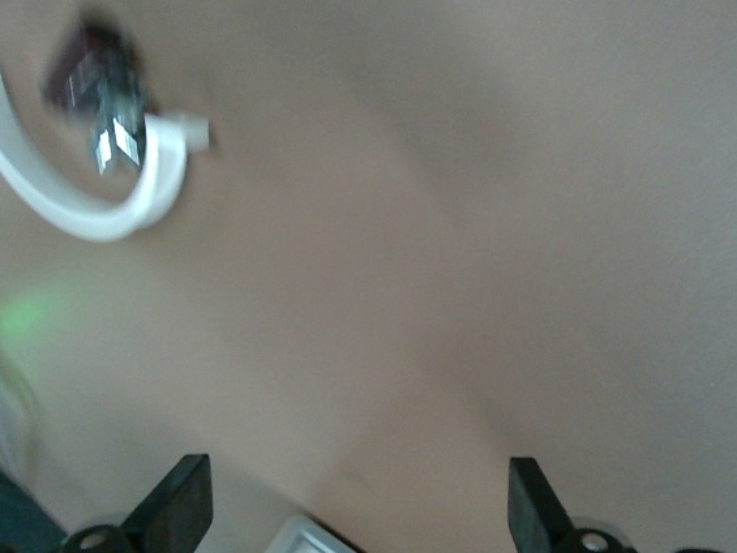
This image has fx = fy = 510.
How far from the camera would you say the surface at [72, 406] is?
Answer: I'd estimate 20.0 inches.
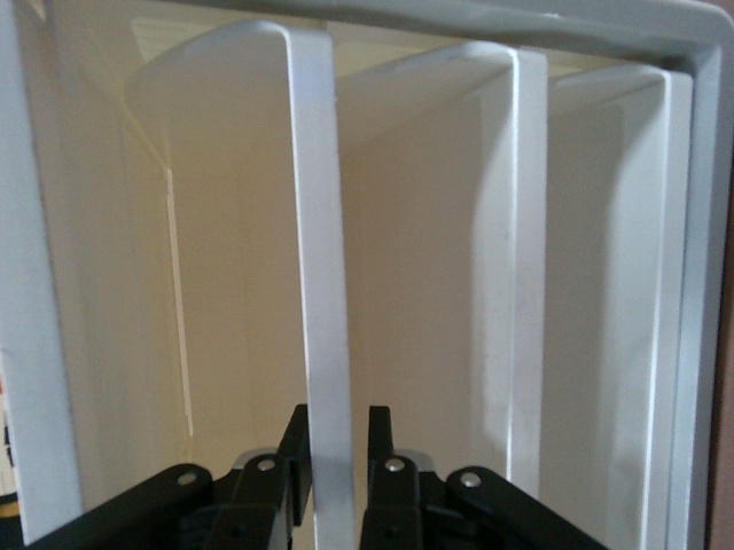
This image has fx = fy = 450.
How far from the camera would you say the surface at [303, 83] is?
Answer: I'd estimate 4.4 inches.
